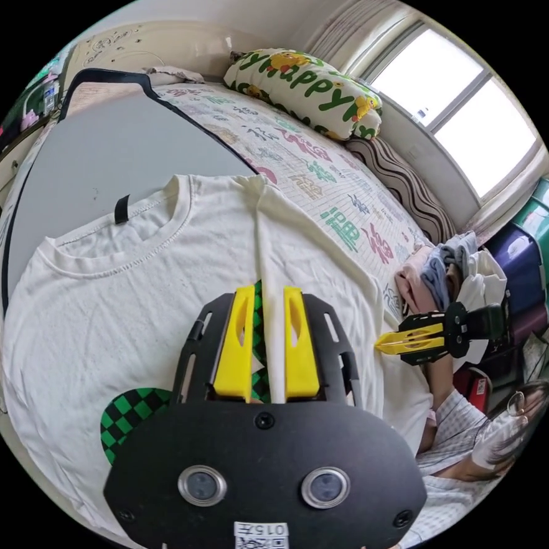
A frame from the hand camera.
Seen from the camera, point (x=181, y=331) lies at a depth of 0.129 m.
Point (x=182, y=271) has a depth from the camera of 0.152 m.
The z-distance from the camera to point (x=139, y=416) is 0.081 m.
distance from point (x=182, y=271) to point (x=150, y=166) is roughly 0.199 m
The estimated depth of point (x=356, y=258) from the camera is 0.308 m.
